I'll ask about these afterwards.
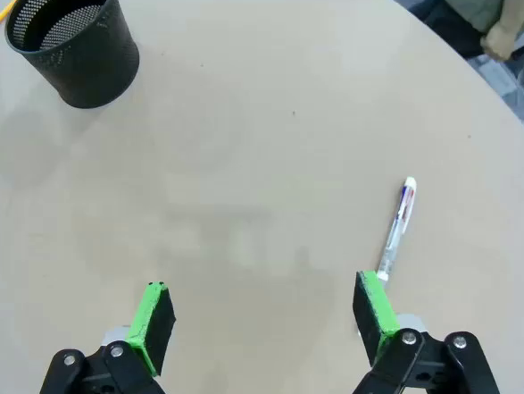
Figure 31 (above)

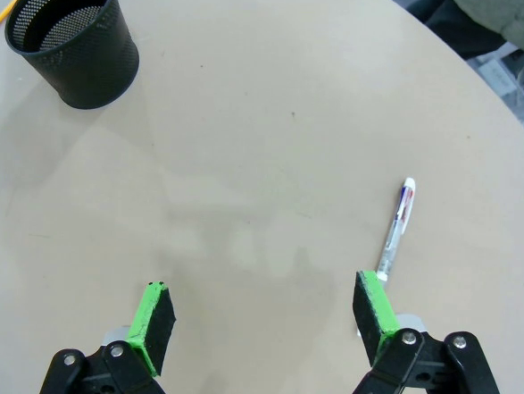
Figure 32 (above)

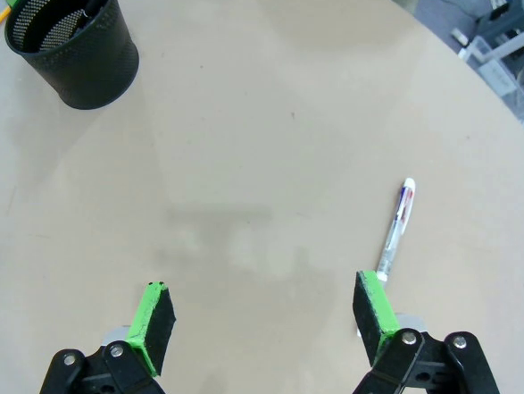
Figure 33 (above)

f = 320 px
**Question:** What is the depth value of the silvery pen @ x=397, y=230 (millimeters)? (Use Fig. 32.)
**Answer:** 255 mm

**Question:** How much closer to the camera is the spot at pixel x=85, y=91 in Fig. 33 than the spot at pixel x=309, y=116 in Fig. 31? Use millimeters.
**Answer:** 54 mm

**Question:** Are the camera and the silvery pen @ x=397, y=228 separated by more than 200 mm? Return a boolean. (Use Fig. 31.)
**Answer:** true

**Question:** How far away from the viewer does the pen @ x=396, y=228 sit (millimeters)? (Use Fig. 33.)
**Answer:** 255 mm

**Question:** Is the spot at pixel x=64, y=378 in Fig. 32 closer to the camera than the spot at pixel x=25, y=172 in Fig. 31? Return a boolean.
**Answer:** true

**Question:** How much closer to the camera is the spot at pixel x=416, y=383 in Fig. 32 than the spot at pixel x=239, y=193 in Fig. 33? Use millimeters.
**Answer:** 166 mm

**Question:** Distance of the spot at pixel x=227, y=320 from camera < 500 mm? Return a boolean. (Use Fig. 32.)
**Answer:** true

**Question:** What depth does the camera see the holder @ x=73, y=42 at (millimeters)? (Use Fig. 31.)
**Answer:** 149 mm

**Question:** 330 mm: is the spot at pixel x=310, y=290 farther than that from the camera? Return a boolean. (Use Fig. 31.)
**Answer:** false

